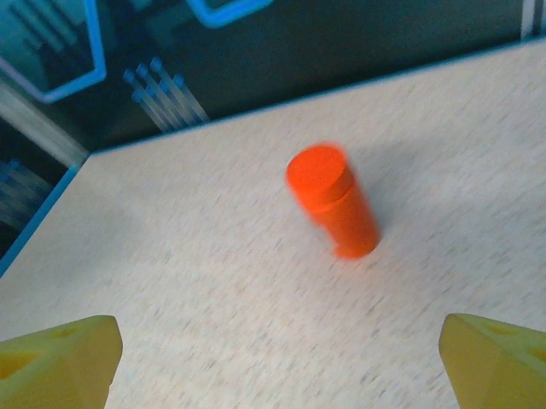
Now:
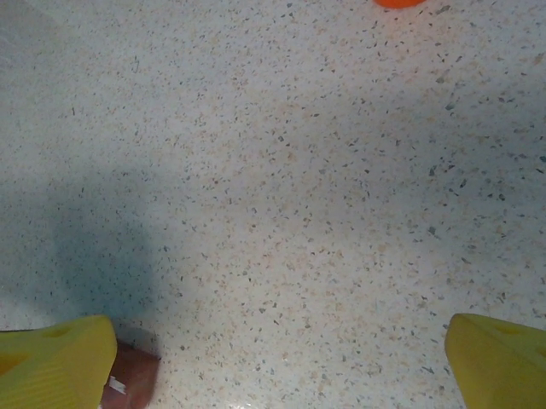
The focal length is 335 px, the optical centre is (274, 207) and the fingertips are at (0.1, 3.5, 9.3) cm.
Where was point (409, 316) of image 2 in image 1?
out of view
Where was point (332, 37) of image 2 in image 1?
[304, 270]
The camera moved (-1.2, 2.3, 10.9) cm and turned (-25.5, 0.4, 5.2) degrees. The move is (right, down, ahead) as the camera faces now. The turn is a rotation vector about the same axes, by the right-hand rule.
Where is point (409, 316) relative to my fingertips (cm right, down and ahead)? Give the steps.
In image 1: out of view, so can't triangulate
Depth ≈ 16.9 cm
Right of the camera = (x − centre x) × depth / focal length = (409 − 274) × 16.9 / 335 = 6.8 cm
Down from the camera = (y − centre y) × depth / focal length = (316 − 207) × 16.9 / 335 = 5.5 cm
From the fingertips = (right, down, depth) − fingertips = (6.8, 5.5, 16.9) − (0.1, 3.5, 9.3) = (6.7, 2.0, 7.6) cm
Would the fingertips close on that exact spot? no
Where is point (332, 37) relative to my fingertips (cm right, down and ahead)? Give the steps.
In image 1: (304, 270)
Lens distortion: small
With the camera's turn undone = (304, 270) rotated by (25.5, -0.4, -5.2) degrees = (301, 115)
Shift in y = 115 − 37 = 78 px
Pixels from centre = 115 − 207 = -92 px
Depth = (focal length × move down − pixels from centre × move ahead) / shift = (335 × 2.3 − (-92) × 10.9) / 78 = (770.5 − (-1002.8)) / 78 = 1773.3 / 78 = 22.7 cm
Right of the camera = (x − centre x) × depth / focal length = (332 − 274) × 22.7 / 335 = 3.9 cm
Down from the camera = (y − centre y) × depth / focal length = (37 − 207) × 22.7 / 335 = -11.5 cm
From the fingertips = (right, down, depth) − fingertips = (3.9, -11.5, 22.7) − (0.1, 3.5, 9.3) = (3.8, -15.0, 13.4) cm
Would the fingertips close on that exact spot? no
